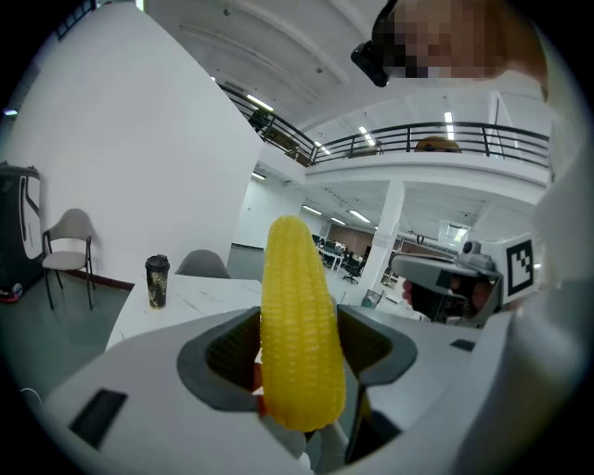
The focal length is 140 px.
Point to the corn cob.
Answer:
(297, 335)

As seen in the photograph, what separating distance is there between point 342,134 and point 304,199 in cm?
348.1

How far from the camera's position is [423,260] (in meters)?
0.131

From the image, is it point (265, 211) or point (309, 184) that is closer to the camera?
point (309, 184)

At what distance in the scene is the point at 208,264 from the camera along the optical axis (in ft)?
3.068

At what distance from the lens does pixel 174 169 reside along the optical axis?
1006 mm

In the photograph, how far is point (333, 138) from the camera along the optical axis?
537.2 cm

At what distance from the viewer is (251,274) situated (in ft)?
9.921

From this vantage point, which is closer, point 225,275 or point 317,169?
point 225,275

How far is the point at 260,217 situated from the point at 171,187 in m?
3.398

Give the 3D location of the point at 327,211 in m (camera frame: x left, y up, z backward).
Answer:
(-1.188, 1.095, -5.490)

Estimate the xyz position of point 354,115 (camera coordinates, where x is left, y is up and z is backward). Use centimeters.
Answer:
(-213.1, 467.5, -405.7)

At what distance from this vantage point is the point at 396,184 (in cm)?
180.2

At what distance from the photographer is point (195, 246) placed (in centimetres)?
130.9

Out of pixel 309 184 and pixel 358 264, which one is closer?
pixel 309 184

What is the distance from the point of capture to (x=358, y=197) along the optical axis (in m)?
3.803

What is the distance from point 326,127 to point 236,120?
524.7 centimetres

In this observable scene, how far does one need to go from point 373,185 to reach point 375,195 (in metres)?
1.153
